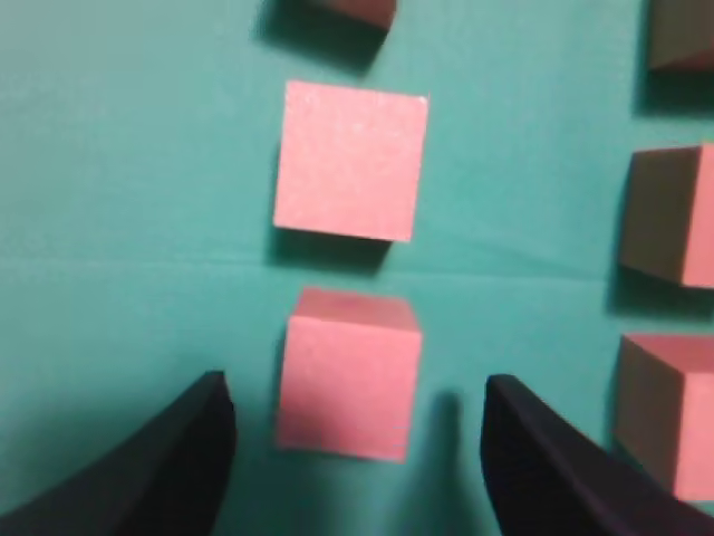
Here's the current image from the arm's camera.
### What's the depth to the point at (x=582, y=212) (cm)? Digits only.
14.8

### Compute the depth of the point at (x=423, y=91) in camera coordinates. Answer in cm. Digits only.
14.4

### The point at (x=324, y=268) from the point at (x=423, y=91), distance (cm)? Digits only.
5.4

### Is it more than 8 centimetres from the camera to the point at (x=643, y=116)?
yes

